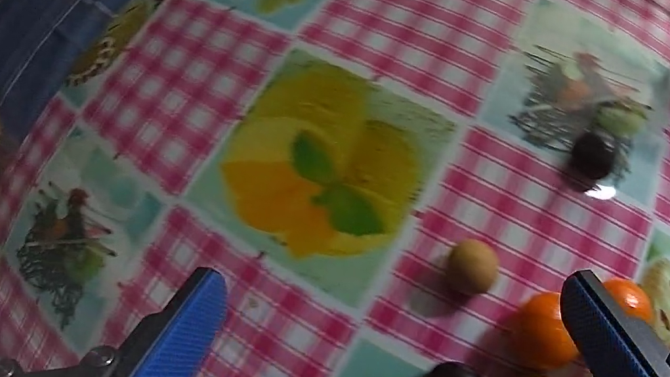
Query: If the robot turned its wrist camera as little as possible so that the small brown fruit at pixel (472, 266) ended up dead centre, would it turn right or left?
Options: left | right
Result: right
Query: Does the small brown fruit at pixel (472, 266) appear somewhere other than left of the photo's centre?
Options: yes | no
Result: yes
